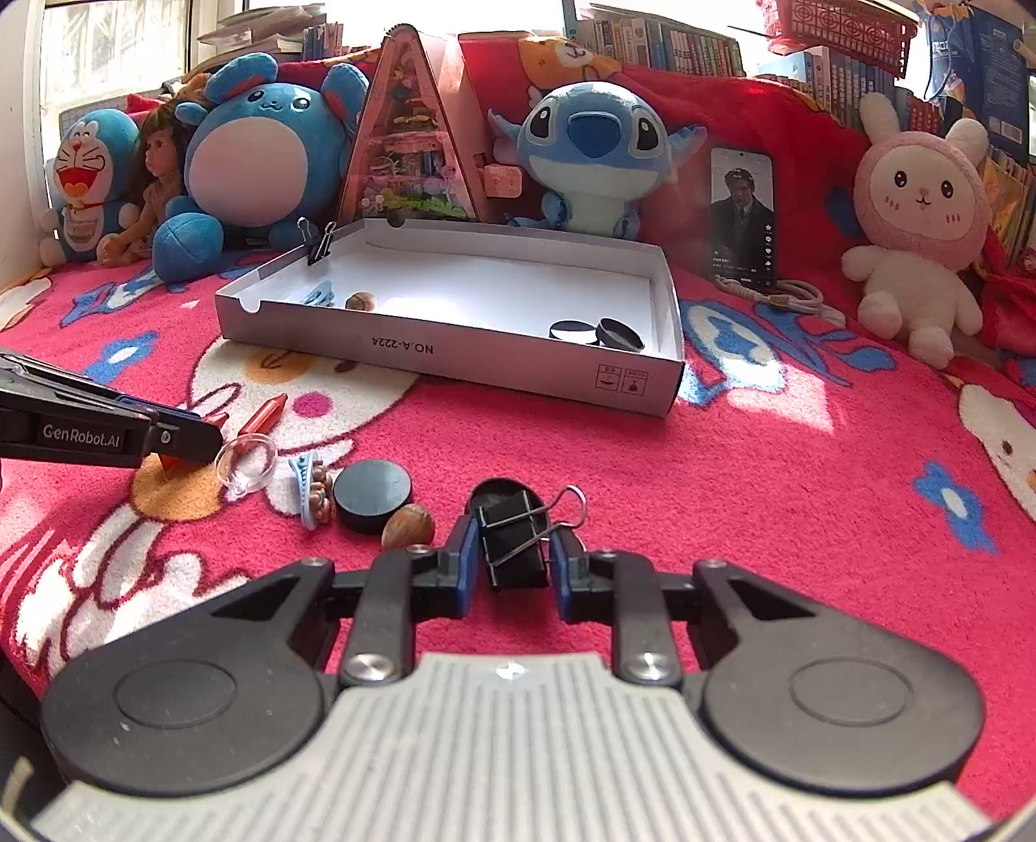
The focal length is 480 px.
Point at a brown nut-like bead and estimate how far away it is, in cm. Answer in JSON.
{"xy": [412, 524], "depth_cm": 16.9}
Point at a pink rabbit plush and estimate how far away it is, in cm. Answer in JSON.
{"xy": [904, 223], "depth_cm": 33.5}
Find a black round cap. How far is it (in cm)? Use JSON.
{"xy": [372, 489], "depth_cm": 18.7}
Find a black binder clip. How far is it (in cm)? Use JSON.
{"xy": [512, 519], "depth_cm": 14.4}
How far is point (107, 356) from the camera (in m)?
0.274
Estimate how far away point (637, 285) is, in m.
0.405
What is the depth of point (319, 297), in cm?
32.5
